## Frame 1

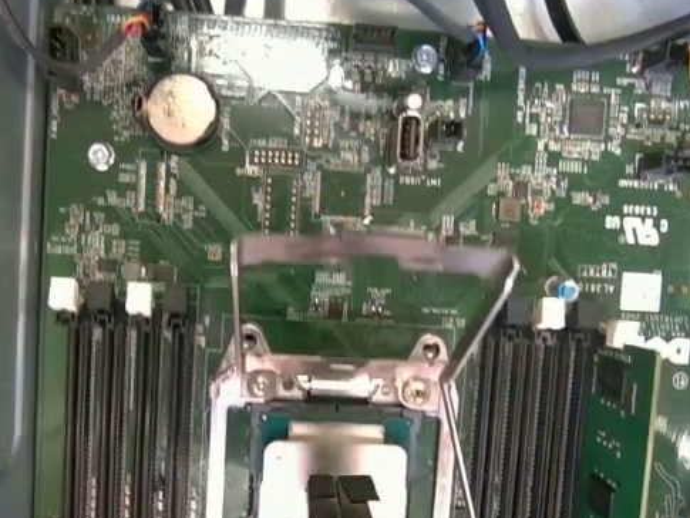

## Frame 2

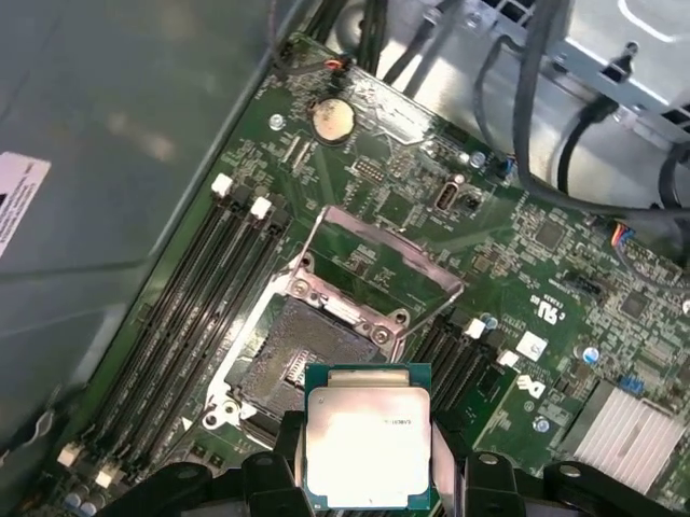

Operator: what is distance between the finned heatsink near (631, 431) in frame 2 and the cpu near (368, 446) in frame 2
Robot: approx. 155 mm
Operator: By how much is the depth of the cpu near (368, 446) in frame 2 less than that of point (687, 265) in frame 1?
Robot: 40 mm
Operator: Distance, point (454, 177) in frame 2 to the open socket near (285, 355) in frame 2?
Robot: approx. 120 mm
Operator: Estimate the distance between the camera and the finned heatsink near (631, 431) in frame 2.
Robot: approx. 214 mm
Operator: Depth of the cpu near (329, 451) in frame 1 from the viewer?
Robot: approx. 161 mm
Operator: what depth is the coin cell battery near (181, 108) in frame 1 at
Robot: approx. 162 mm
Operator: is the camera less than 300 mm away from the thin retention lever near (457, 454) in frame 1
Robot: yes
